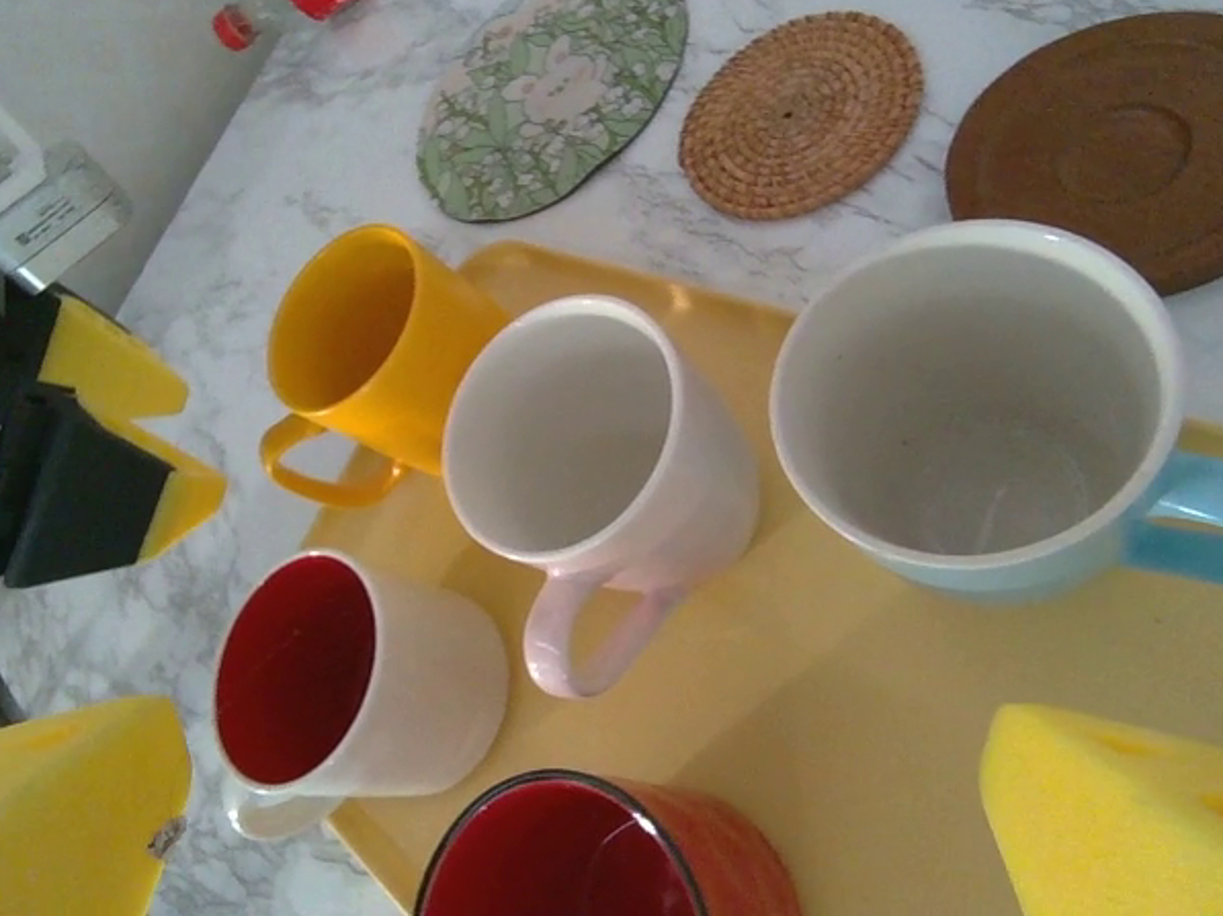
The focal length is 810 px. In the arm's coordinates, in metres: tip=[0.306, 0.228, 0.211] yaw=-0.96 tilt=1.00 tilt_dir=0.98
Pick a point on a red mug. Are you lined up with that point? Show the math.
Red mug: pixel (560, 843)
Spot straight below the gripper: (900, 801)
Error right in the image ≈ -0.100 m
Error up in the image ≈ -0.012 m
Image right, in the arm's axes = (cos(yaw), sin(yaw)) = (cos(-0.96), sin(-0.96)) = (0.574, -0.819)
Image up, in the arm's axes = (-sin(yaw), cos(yaw)) = (0.819, 0.574)
Move = error right × image right + error up × image up = -0.100 × (0.574, -0.819) + (-0.012) × (0.819, 0.574) = (-0.067, 0.075) m
Target = tip + move = (0.306, 0.228) + (-0.067, 0.075) = (0.239, 0.303) m
Distance to move = √((-0.067)² + 0.075²) = 0.101 m
Lined up (within 0.02 m)? 0.101 ≥ 0.02, so no
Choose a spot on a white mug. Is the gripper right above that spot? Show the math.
White mug: pixel (601, 466)
Spot straight below the gripper: (900, 801)
Error right in the image ≈ -0.083 m
Error up in the image ≈ 0.115 m
Image right, in the arm's axes = (cos(yaw), sin(yaw)) = (cos(-0.96), sin(-0.96)) = (0.574, -0.819)
Image up, in the arm's axes = (-sin(yaw), cos(yaw)) = (0.819, 0.574)
Move = error right × image right + error up × image up = -0.083 × (0.574, -0.819) + 0.115 × (0.819, 0.574) = (0.047, 0.134) m
Target = tip + move = (0.306, 0.228) + (0.047, 0.134) = (0.353, 0.362) m
Distance to move = √(0.047² + 0.134²) = 0.142 m
Lined up (within 0.02 m)? 0.142 ≥ 0.02, so no
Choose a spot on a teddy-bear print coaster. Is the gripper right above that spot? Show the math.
Teddy-bear print coaster: pixel (568, 70)
Spot straight below the gripper: (900, 801)
Error right in the image ≈ -0.114 m
Error up in the image ≈ 0.374 m
Image right, in the arm's axes = (cos(yaw), sin(yaw)) = (cos(-0.96), sin(-0.96)) = (0.574, -0.819)
Image up, in the arm's axes = (-sin(yaw), cos(yaw)) = (0.819, 0.574)
Move = error right × image right + error up × image up = -0.114 × (0.574, -0.819) + 0.374 × (0.819, 0.574) = (0.241, 0.308) m
Target = tip + move = (0.306, 0.228) + (0.241, 0.308) = (0.547, 0.536) m
Distance to move = √(0.241² + 0.308²) = 0.391 m
Lined up (within 0.02 m)? 0.391 ≥ 0.02, so no
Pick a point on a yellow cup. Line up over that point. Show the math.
Yellow cup: pixel (377, 332)
Spot straight below the gripper: (900, 801)
Error right in the image ≈ -0.176 m
Error up in the image ≈ 0.187 m
Image right, in the arm's axes = (cos(yaw), sin(yaw)) = (cos(-0.96), sin(-0.96)) = (0.574, -0.819)
Image up, in the arm's axes = (-sin(yaw), cos(yaw)) = (0.819, 0.574)
Move = error right × image right + error up × image up = -0.176 × (0.574, -0.819) + 0.187 × (0.819, 0.574) = (0.052, 0.251) m
Target = tip + move = (0.306, 0.228) + (0.052, 0.251) = (0.358, 0.479) m
Distance to move = √(0.052² + 0.251²) = 0.256 m
Lined up before the move (within 0.02 m)? 0.256 ≥ 0.02, so no
